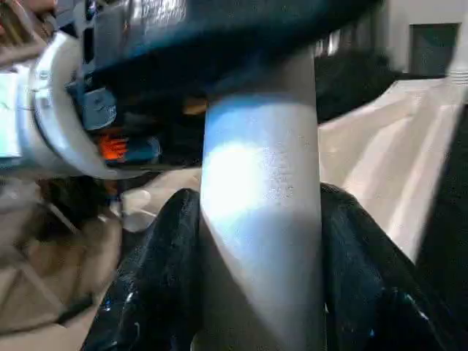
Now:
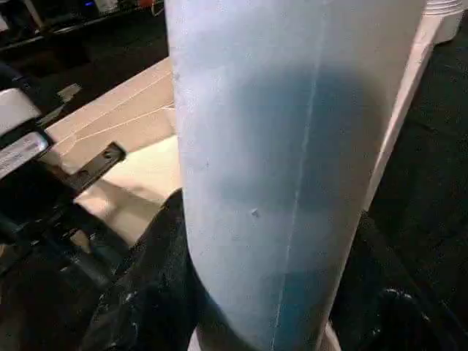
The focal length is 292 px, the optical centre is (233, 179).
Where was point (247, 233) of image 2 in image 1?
out of view
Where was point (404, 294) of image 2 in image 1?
on the gripper
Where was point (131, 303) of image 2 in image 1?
on the gripper
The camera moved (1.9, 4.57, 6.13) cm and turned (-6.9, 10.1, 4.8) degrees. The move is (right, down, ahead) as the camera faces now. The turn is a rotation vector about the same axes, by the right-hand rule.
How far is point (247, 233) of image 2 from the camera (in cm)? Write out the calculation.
In image 1: out of view, so can't triangulate
Depth by eye ≈ 5.6 cm
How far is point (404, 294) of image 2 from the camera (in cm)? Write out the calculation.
In image 1: it moves with the camera, so can't triangulate
Depth by eye ≈ 5.8 cm
